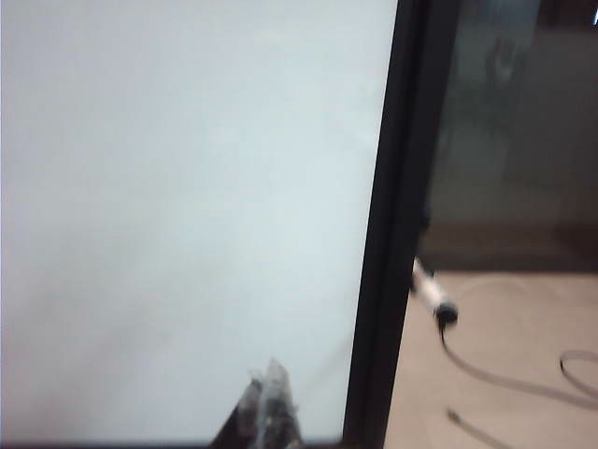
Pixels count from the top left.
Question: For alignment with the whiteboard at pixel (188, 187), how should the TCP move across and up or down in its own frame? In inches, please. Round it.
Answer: Left: 3 in, down: 2 in

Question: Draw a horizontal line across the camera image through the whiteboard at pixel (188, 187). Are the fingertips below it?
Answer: Yes

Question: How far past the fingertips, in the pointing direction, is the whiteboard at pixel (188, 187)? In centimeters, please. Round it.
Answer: Around 21 cm

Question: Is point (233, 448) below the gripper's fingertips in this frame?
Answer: Yes

